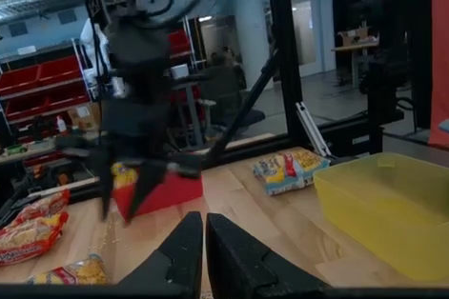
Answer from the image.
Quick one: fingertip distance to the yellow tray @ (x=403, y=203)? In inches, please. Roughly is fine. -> Around 18 inches, I'd say.
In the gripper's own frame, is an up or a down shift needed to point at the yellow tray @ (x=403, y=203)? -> It's down in the gripper's frame.
